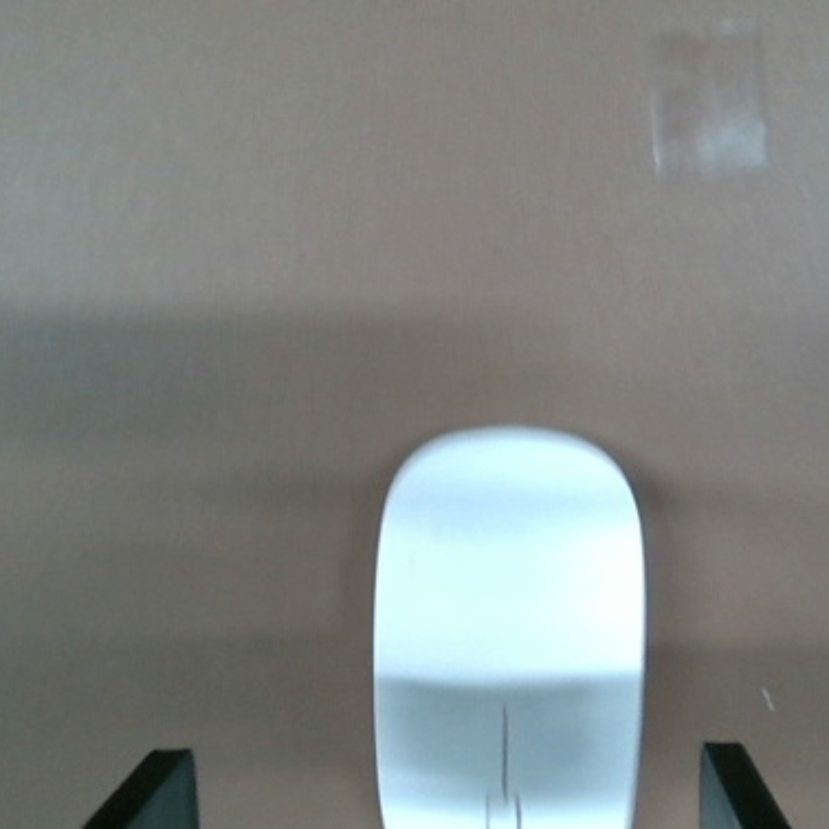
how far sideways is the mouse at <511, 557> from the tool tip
Right: 1.1 cm
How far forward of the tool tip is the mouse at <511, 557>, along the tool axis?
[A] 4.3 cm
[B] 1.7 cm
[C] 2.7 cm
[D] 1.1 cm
[C]
